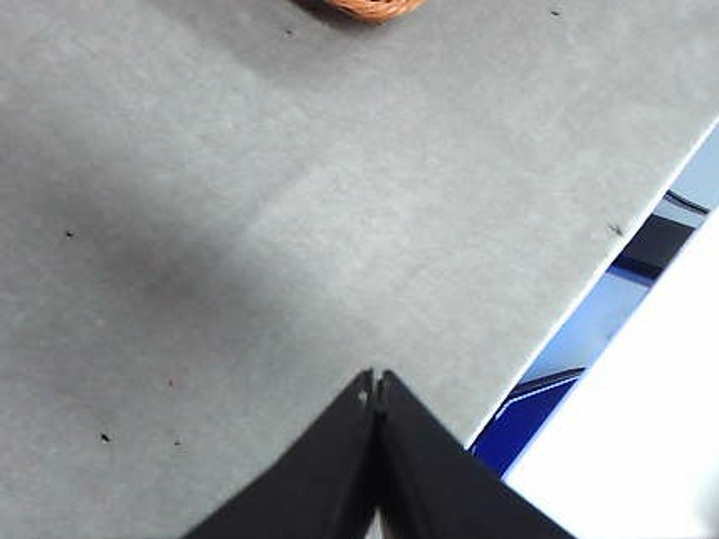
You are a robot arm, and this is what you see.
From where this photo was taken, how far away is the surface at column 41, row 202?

18.3 inches.

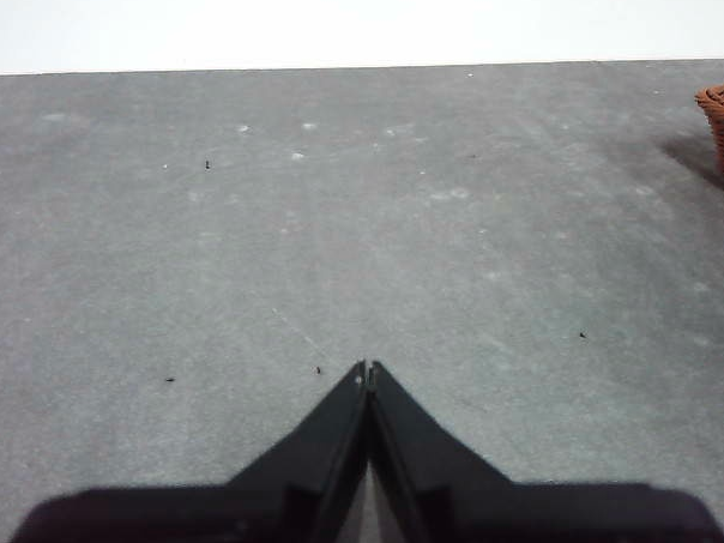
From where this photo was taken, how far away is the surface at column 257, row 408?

10.1 inches.

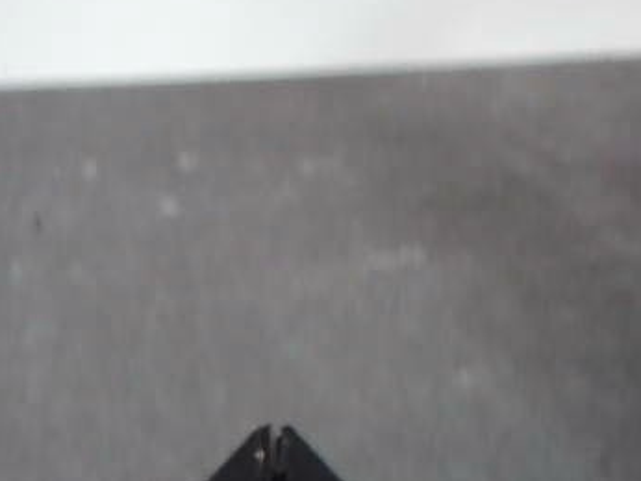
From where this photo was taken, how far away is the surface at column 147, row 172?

21.7 inches.

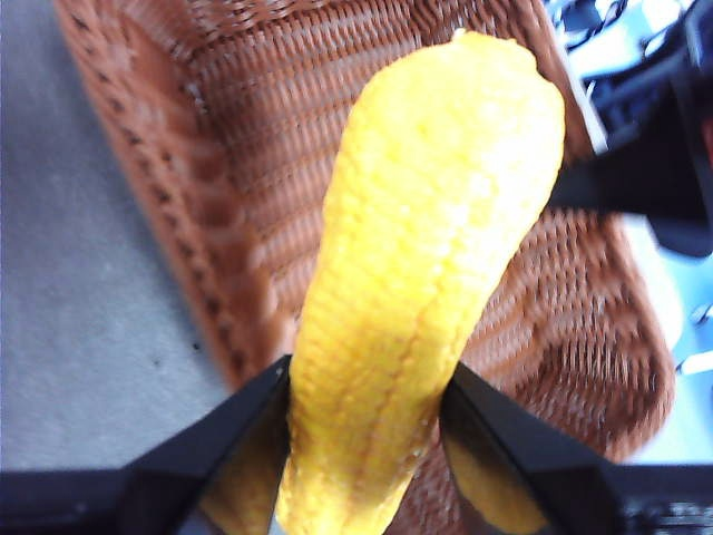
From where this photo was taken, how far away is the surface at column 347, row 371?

3.9 inches.

